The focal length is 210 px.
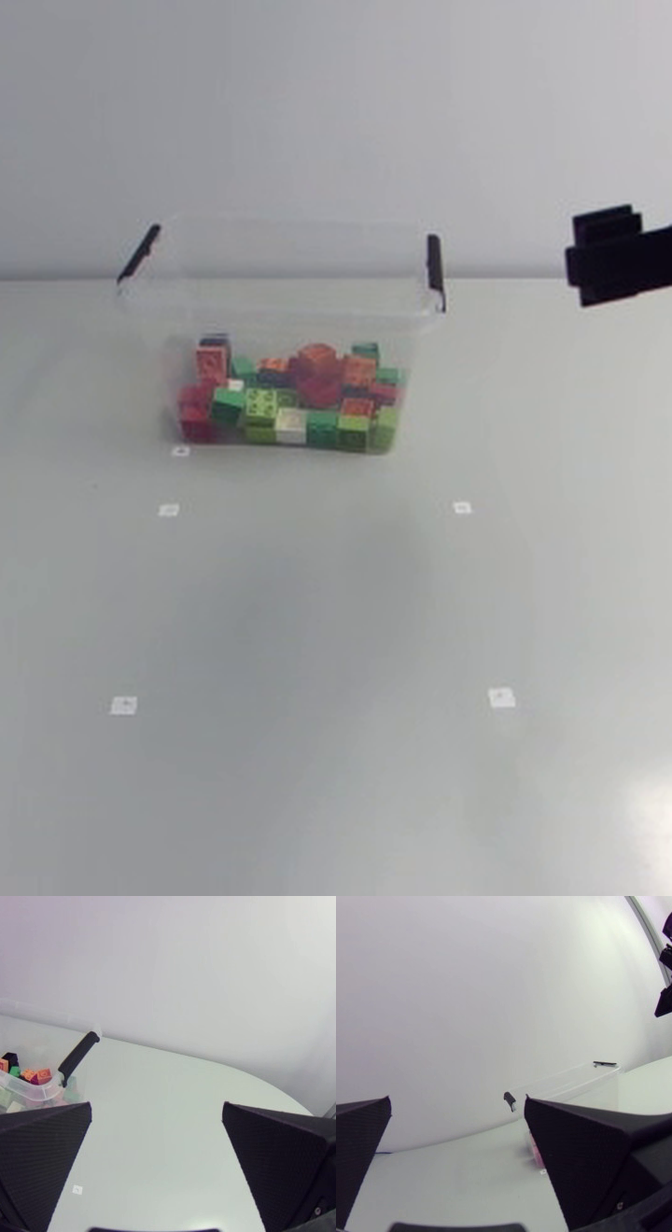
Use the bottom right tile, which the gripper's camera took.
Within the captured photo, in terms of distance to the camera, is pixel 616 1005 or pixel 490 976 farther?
pixel 616 1005

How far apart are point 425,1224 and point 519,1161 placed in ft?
0.939

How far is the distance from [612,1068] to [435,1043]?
589 millimetres

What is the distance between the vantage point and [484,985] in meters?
0.766

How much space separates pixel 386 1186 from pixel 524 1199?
0.389 meters

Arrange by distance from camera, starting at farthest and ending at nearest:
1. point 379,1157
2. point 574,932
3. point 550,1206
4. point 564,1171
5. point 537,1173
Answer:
point 574,932 → point 379,1157 → point 537,1173 → point 550,1206 → point 564,1171

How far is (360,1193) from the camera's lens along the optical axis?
41.9 cm

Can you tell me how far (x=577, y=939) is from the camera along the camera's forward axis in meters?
0.871

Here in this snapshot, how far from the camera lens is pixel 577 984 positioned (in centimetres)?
87.8

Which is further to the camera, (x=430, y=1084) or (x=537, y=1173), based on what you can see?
(x=430, y=1084)

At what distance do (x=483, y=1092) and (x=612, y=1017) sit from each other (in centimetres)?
71.8

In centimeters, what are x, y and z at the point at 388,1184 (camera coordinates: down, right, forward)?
(36.5, -31.5, 48.1)

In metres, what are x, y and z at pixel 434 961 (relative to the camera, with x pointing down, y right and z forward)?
(-0.390, -0.252, 0.706)

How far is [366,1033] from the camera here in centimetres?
66.2

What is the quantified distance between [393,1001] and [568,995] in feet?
2.363

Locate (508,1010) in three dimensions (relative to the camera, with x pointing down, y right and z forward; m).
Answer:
(-0.205, 0.024, 0.801)

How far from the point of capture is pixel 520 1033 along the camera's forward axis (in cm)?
82.1

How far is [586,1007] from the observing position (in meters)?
0.897

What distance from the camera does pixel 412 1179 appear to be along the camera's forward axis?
50.0cm

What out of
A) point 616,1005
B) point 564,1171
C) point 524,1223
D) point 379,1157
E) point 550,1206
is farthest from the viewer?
point 616,1005

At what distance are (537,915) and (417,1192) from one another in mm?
1144

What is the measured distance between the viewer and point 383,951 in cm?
64.5

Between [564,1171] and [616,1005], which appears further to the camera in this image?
[616,1005]
